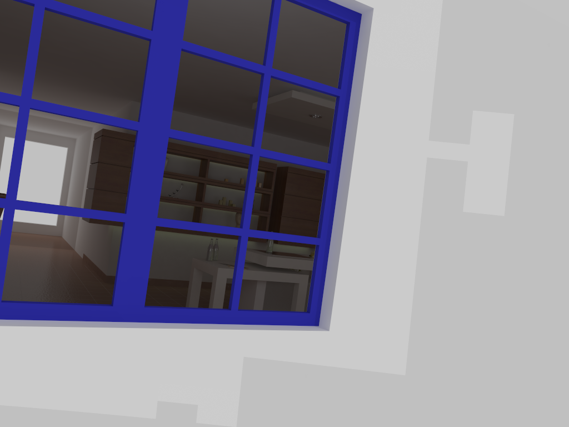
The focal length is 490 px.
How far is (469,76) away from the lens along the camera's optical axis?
8.15 ft

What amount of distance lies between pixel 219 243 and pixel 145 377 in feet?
18.7

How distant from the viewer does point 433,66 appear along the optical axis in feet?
7.75

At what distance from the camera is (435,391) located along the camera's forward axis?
249 cm

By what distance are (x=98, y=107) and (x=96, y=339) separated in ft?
21.8

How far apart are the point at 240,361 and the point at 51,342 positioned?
27.4 inches

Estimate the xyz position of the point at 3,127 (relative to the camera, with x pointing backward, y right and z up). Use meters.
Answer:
(-11.74, -6.71, 2.06)

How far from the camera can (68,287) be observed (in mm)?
5972

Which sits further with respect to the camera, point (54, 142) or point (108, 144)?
point (54, 142)

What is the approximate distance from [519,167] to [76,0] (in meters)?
3.13

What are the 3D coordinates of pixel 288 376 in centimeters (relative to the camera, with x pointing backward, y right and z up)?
(-206, 2, -68)

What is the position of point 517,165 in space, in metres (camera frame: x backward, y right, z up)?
(-2.70, 1.28, 0.26)

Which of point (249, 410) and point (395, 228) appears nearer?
point (249, 410)

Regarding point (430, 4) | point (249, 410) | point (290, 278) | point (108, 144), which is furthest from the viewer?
point (108, 144)

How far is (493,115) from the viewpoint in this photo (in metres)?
2.59

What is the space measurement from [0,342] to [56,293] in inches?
171

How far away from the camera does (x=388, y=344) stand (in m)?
2.32

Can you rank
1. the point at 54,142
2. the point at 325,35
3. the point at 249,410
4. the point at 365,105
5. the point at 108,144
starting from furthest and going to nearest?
1. the point at 54,142
2. the point at 108,144
3. the point at 325,35
4. the point at 365,105
5. the point at 249,410

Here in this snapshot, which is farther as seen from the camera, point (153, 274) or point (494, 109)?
point (153, 274)

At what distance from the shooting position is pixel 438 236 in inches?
96.0

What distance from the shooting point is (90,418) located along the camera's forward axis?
1.68 m

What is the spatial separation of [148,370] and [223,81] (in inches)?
151

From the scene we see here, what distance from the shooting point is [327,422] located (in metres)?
2.17
